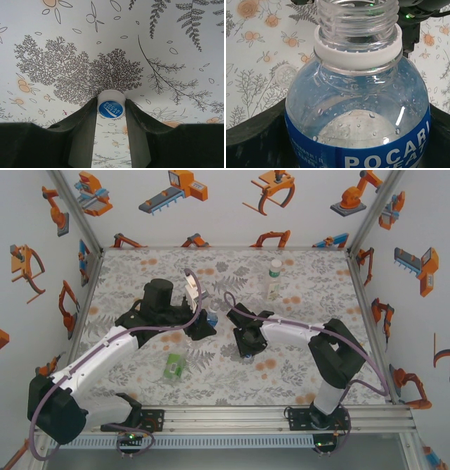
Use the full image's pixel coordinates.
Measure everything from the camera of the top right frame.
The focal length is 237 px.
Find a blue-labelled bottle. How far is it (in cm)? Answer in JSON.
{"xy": [357, 118], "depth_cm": 8.0}
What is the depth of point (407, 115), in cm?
8.4
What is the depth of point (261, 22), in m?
0.344
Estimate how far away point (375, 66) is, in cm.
7.6
